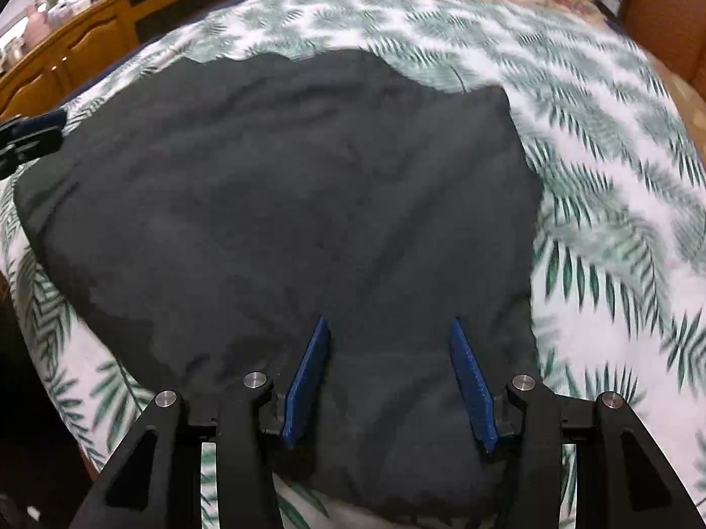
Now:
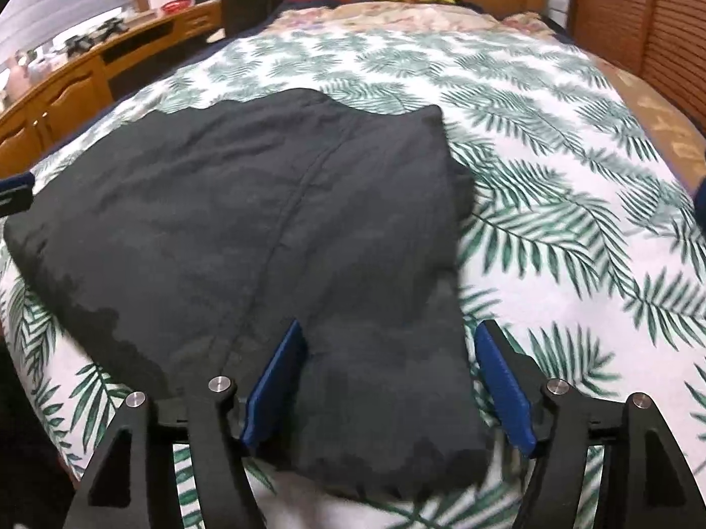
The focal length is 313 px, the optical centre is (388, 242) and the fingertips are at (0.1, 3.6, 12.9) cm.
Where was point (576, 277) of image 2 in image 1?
[628, 313]
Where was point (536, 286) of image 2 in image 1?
[593, 318]
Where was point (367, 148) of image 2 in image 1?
[432, 130]
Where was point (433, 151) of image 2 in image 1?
[504, 142]
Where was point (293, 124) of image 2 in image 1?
[349, 93]
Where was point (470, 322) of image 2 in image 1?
[533, 351]
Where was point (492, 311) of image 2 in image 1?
[554, 343]
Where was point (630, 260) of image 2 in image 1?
[672, 297]
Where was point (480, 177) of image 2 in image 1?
[544, 181]
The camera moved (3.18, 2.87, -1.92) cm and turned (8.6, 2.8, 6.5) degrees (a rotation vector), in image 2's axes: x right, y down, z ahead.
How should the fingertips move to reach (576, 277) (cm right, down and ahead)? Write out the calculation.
Match in image 1: (628, 313)
Lens distortion: too large to triangulate
Depth by eye: about 17.6 cm
Right of the camera: about 12.2 cm
Down from the camera: about 2.3 cm
Offset = (right, down, depth) - fingertips = (12.2, 2.3, 17.6) - (0.1, 3.6, 12.9) = (12.1, -1.3, 4.7) cm
Would closing now pinch that exact spot? no
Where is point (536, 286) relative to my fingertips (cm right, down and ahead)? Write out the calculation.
Match in image 1: (593, 318)
Lens distortion: too large to triangulate
Depth by eye: about 17.1 cm
Right of the camera: about 8.8 cm
Down from the camera: about 2.6 cm
Offset = (right, down, depth) - fingertips = (8.8, 2.6, 17.1) - (0.1, 3.6, 12.9) = (8.7, -1.0, 4.2) cm
Would closing now pinch that exact spot? no
